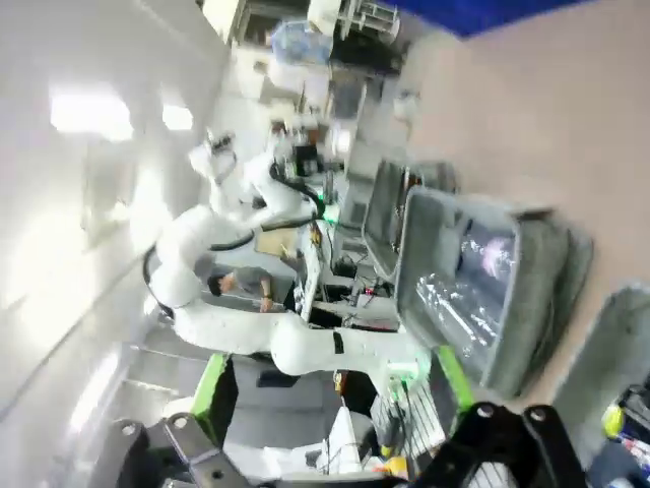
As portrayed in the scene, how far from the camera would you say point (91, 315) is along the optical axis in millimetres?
2730

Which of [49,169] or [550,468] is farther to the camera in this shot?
[49,169]

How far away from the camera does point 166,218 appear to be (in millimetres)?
4235

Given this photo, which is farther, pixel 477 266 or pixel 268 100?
pixel 268 100

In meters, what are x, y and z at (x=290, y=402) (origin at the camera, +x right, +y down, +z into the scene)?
(-0.392, 1.726, 3.930)

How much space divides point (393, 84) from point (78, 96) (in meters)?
3.650

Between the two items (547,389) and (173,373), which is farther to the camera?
(173,373)

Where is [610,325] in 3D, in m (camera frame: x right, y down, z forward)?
(0.232, 0.061, 0.228)

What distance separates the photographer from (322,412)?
3933mm

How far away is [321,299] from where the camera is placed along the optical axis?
2.533 metres

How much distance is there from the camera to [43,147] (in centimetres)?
169.0

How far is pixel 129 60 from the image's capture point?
239.0cm

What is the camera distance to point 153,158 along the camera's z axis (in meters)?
3.465

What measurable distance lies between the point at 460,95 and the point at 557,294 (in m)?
0.500

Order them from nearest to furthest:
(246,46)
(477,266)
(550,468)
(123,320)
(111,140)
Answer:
1. (550,468)
2. (477,266)
3. (111,140)
4. (123,320)
5. (246,46)

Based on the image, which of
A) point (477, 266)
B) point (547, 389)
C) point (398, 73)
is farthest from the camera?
point (398, 73)

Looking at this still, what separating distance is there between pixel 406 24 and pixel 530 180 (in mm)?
4555

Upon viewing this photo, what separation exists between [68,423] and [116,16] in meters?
3.258

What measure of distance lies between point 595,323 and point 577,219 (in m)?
0.178

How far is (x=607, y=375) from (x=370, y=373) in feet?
2.407

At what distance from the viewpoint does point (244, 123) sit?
4.964 meters

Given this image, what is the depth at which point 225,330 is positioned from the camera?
86.4 centimetres

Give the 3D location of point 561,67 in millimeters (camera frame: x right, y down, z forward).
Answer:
(320, -249, 379)
